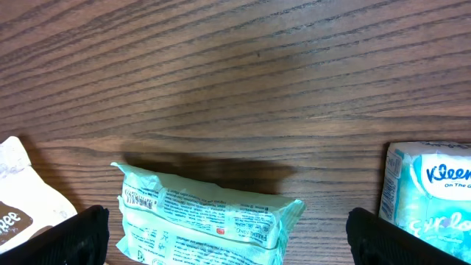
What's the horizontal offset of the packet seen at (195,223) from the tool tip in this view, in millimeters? 24mm left
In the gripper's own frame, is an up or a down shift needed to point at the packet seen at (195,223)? down
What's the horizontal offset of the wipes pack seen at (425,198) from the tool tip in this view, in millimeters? 102mm right
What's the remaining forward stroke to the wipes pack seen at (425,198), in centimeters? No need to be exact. about 3cm
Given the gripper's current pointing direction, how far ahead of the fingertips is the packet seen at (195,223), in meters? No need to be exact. about 0.04m
